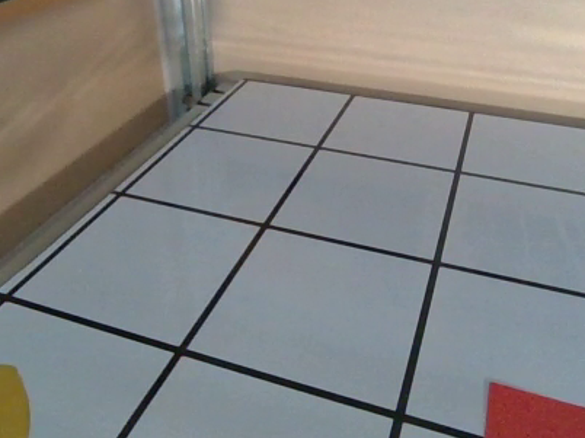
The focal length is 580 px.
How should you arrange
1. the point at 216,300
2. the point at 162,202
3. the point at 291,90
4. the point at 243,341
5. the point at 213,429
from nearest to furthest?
the point at 213,429 → the point at 243,341 → the point at 216,300 → the point at 162,202 → the point at 291,90

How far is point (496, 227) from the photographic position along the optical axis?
0.34 m

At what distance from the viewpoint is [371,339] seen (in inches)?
10.59

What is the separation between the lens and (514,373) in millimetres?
252

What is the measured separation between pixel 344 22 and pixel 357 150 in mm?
139

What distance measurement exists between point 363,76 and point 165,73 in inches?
7.23

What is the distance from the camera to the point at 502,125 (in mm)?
444

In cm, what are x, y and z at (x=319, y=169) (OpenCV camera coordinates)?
(1.9, -3.4, 39.3)

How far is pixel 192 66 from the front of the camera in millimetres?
531

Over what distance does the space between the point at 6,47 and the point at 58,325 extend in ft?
0.63

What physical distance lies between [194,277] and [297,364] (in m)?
0.08

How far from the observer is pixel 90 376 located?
254 mm

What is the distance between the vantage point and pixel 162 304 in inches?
11.38

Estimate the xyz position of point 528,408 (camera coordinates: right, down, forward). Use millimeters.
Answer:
(97, 77, 238)

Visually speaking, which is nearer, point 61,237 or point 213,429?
point 213,429

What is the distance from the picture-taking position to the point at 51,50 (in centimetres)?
39.7

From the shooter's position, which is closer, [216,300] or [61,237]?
[216,300]

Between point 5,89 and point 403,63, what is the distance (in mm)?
308

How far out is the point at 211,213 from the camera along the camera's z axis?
0.35 metres

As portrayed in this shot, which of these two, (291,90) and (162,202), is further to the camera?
(291,90)

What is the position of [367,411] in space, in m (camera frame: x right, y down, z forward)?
(0.031, 0.078, 0.238)

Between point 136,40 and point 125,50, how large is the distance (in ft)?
0.05

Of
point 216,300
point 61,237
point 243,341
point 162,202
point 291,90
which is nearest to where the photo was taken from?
point 243,341
